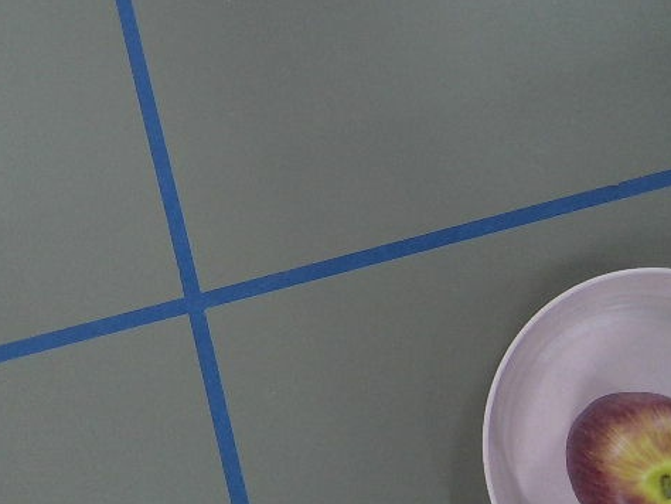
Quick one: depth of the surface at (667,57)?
422 mm
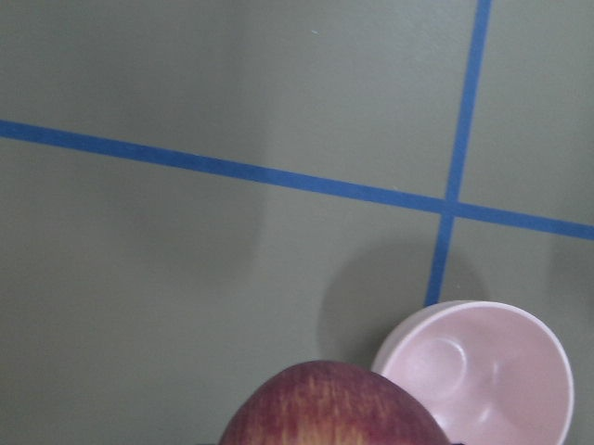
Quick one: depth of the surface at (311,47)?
276 mm
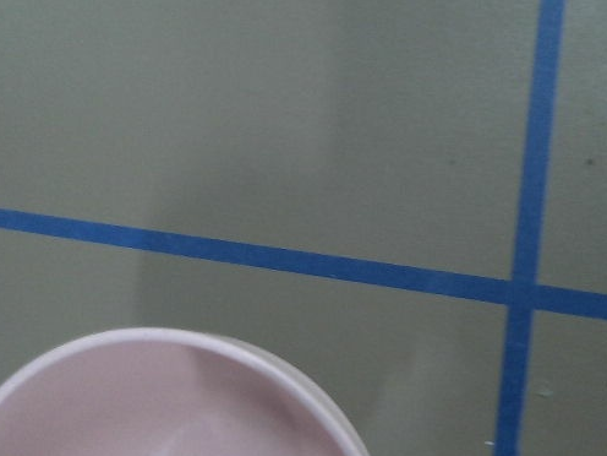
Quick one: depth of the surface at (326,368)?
249 mm
